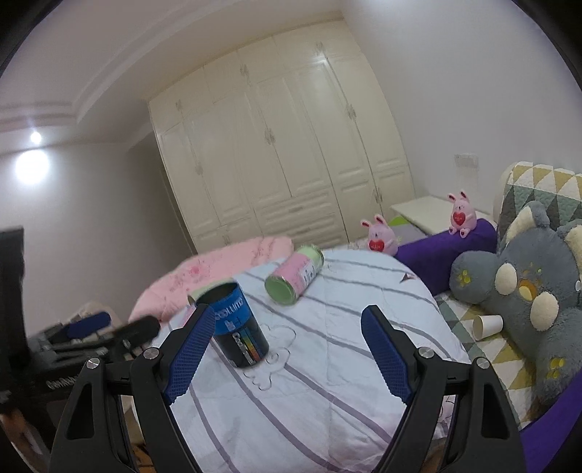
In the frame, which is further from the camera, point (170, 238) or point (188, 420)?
point (170, 238)

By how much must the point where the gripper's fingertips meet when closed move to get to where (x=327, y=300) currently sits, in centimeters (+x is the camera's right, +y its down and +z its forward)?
(6.8, 5.1, 24.4)

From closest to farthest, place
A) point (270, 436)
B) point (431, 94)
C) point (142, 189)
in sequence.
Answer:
point (270, 436) → point (431, 94) → point (142, 189)

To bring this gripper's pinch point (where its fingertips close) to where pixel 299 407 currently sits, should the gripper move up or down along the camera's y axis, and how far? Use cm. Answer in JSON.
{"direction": "down", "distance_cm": 12.8}

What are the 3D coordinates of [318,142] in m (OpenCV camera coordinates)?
(0.285, -0.982, 1.875)

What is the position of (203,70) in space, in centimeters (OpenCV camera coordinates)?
(-88.8, -188.8, 168.5)

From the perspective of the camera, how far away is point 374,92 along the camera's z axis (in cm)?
162.1

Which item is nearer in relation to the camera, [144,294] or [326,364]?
[326,364]

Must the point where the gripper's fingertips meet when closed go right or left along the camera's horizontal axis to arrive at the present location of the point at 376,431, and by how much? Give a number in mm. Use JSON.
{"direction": "right", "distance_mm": 79}

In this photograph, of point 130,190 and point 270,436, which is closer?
point 270,436

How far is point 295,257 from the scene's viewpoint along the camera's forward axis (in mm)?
442

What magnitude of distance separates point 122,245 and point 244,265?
2148 mm

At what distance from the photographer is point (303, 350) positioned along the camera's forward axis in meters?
0.278

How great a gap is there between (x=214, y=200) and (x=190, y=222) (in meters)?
0.397

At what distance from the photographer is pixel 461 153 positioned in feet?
3.063

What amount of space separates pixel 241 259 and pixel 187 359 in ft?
4.460

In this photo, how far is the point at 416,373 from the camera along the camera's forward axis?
0.208ft

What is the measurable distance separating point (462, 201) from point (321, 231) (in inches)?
61.73

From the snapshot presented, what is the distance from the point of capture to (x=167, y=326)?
47.2 centimetres

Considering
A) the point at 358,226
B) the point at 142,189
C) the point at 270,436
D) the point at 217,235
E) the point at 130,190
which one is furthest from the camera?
the point at 142,189

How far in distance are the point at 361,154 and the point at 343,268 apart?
1.772m

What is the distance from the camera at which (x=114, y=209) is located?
7.399 feet

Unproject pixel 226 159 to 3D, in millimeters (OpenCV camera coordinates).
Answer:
(-592, -883, 2025)

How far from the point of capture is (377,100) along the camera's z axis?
1647mm

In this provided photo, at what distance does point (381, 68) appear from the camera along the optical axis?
1360 mm

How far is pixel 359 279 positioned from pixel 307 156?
1.789 meters

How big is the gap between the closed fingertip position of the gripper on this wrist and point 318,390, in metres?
0.143
